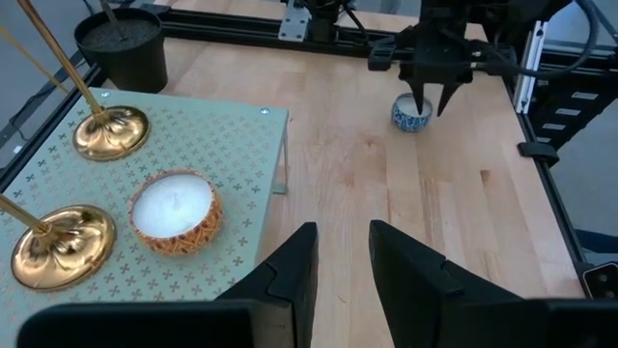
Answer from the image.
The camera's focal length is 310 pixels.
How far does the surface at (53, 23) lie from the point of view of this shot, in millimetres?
2080 mm.
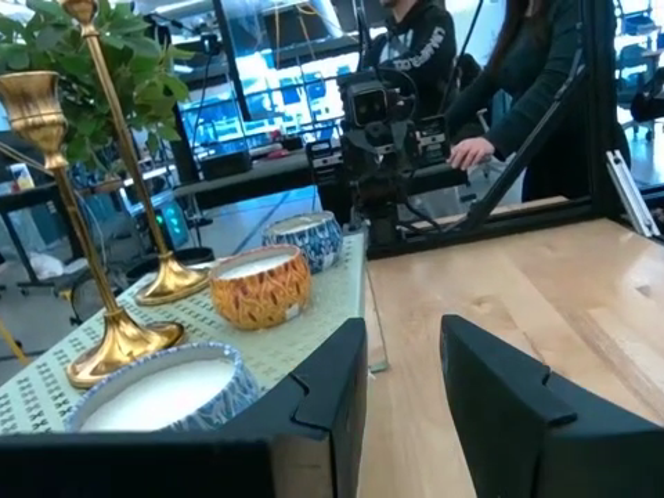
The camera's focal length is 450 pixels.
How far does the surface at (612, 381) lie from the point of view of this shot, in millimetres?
343 mm.
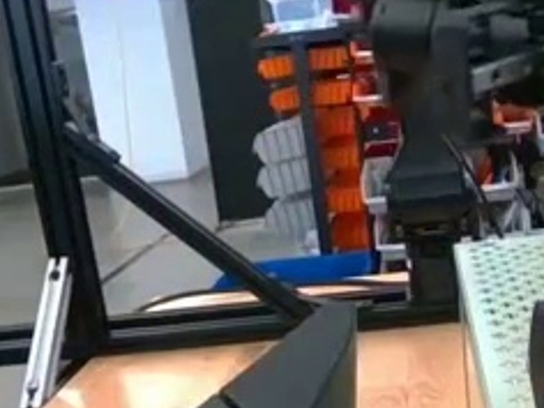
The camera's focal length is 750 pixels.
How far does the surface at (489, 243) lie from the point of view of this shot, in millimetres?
471 mm.
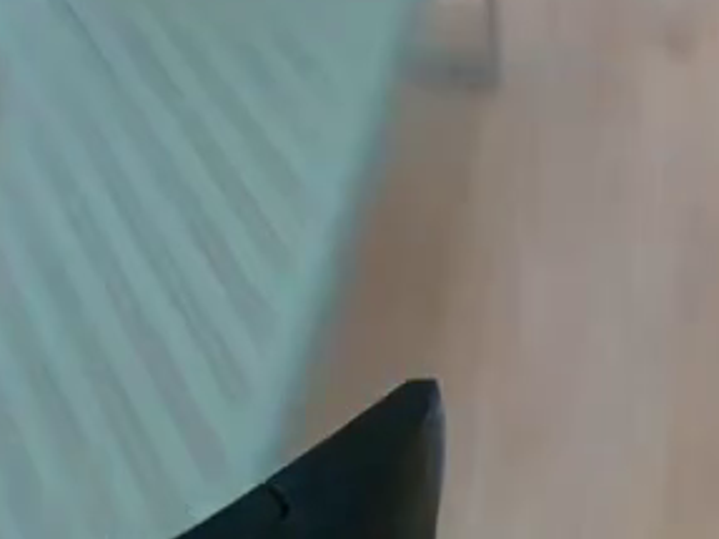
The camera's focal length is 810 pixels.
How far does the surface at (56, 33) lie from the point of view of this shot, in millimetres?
248 mm.
